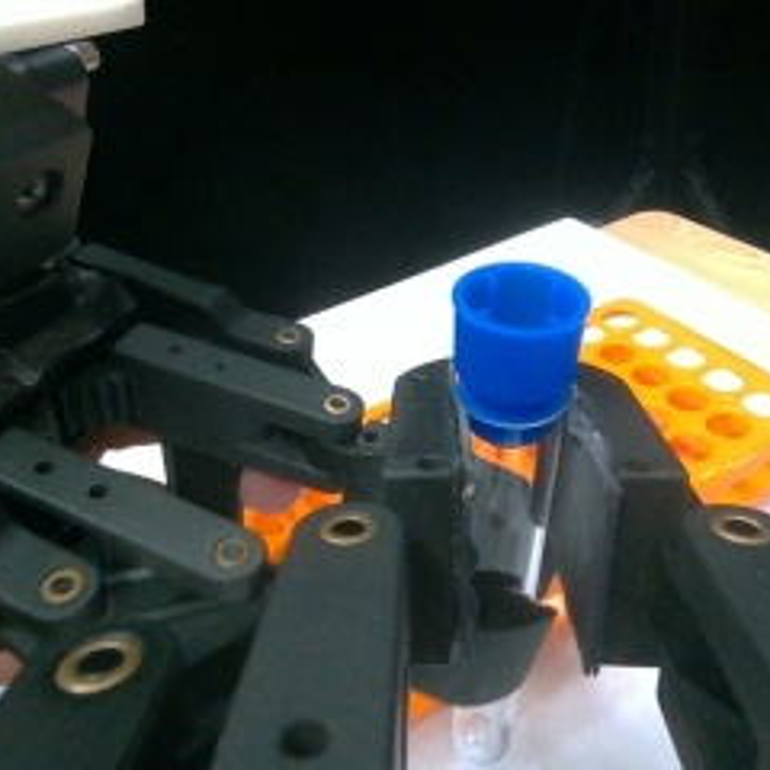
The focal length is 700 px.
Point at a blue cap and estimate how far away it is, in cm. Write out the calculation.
Pixel: (524, 303)
Opposite edges: (521, 264), (521, 441)
Size in pixels = 441 - 264 = 177 px
Physical size: about 1.9 cm
Distance from the camera = focal length * physical size / size in pixels = 700 * 1.9 / 177 = 7.5 cm
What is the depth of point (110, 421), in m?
0.139
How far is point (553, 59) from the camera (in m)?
1.310
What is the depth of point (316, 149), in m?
1.080
